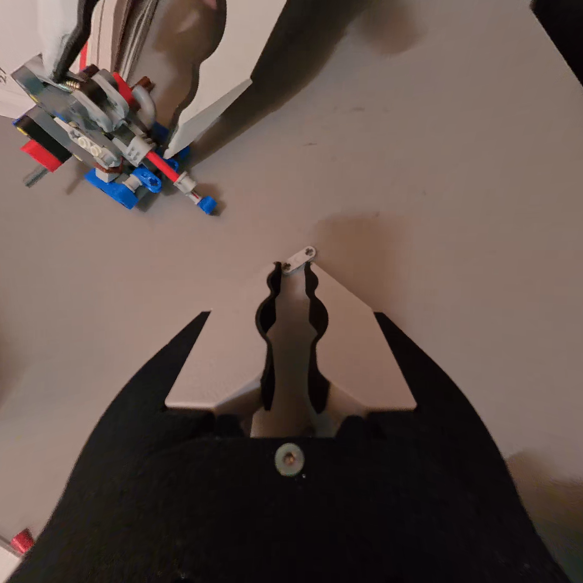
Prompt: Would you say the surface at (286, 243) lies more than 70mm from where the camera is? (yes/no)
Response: yes

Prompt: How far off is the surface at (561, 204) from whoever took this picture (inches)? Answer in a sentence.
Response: The distance from the camera to the surface at (561, 204) is 6.1in.

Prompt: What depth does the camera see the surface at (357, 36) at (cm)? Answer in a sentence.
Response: The surface at (357, 36) is at a depth of 16.9cm.

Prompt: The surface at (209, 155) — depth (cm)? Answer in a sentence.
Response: The surface at (209, 155) is at a depth of 16.4cm.

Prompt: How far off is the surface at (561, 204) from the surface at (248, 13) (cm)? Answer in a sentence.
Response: The real-world distance between the surface at (248, 13) and the surface at (561, 204) is approximately 20.9cm.

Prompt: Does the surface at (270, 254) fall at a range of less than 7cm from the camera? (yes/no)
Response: no

